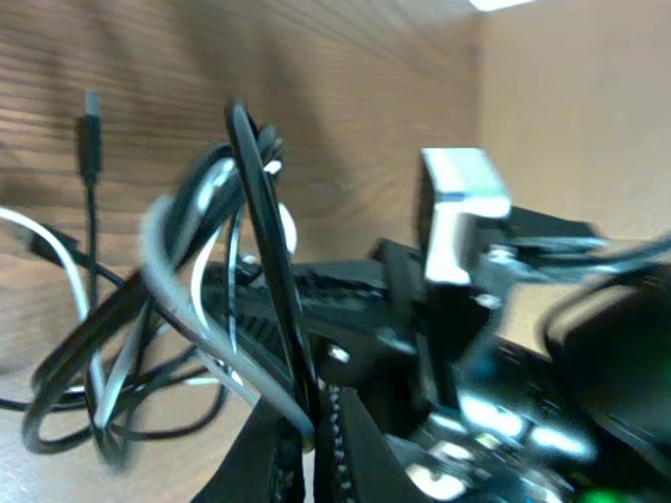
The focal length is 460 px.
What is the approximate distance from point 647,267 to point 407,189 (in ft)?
1.502

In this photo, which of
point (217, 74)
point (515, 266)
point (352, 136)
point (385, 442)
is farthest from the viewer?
point (352, 136)

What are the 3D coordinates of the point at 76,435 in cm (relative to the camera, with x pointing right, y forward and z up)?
(-15.5, 26.2, -11.0)

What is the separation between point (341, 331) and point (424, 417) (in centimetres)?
4.2

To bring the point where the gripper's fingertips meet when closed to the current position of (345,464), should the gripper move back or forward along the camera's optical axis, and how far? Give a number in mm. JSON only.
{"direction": "back", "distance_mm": 30}

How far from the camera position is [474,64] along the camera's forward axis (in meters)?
0.832

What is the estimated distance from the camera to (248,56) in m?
0.359

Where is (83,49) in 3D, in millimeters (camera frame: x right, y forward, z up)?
(-144, 249, 115)

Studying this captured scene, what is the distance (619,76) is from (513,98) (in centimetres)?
16.1

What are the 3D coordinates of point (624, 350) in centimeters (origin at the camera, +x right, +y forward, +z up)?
(11.1, 18.0, -3.8)

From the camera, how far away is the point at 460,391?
0.174 m

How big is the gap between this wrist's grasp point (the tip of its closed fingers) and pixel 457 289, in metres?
0.092

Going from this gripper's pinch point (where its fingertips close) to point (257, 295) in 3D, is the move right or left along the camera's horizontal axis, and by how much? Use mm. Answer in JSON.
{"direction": "left", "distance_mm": 25}

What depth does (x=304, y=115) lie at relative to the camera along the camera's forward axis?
1.391ft

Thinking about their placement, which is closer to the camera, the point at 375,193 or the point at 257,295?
the point at 257,295

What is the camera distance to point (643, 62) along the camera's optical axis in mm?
734

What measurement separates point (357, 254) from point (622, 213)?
0.522 m

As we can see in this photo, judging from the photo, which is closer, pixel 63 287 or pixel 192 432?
pixel 63 287

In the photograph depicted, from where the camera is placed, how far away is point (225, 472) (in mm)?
60

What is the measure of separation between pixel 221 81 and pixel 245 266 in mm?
203

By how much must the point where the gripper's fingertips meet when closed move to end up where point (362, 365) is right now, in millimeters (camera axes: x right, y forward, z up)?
(17, 87, -12)

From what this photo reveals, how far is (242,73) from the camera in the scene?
1.162 ft

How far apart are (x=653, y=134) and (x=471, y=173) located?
0.750 m

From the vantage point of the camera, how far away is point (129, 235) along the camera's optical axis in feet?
0.927

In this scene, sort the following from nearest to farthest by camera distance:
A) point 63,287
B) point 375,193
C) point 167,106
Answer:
point 63,287, point 167,106, point 375,193

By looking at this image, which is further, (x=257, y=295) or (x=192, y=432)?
(x=192, y=432)

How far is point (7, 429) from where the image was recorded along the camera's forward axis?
23.0cm
